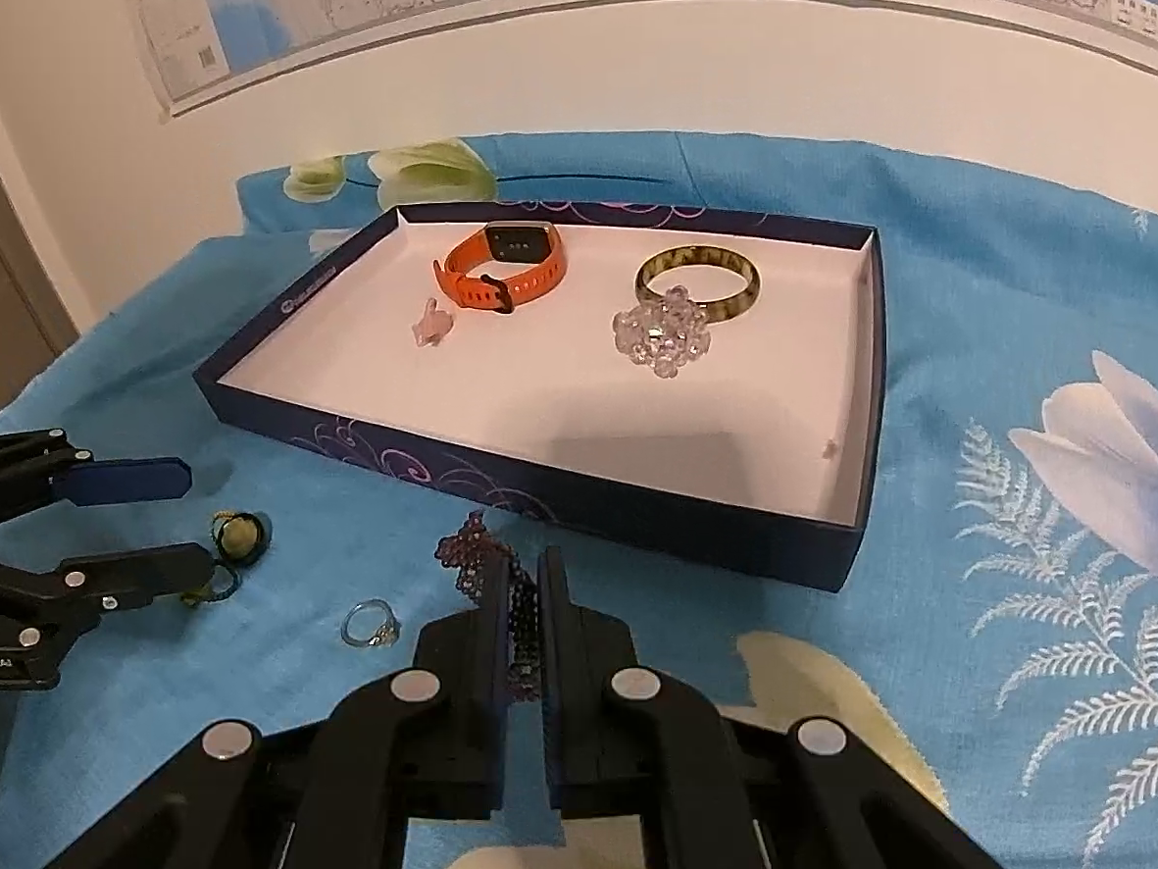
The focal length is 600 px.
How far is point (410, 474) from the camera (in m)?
0.22
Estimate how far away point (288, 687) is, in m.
0.17
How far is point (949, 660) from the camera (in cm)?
12.8
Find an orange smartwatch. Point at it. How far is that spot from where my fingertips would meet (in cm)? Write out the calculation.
Where the fingertips would meet: pixel (523, 587), depth: about 12.9 cm
Orange smartwatch: pixel (522, 245), depth: about 33.0 cm
Forward = object depth - fingertip depth = 33.0 - 12.9 = 20.1 cm
Right of the fingertips: about 0.1 cm
Down from the fingertips: about -13.6 cm
Total distance = sqrt(forward^2 + right^2 + down^2) = sqrt(20.1^2 + 0.1^2 + (-13.6)^2) = 24.3 cm
